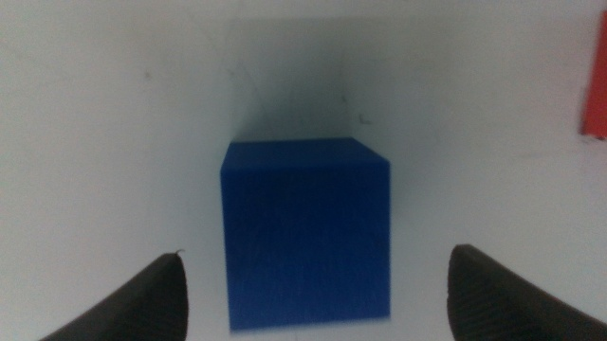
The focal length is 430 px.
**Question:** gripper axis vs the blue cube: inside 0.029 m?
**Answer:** yes

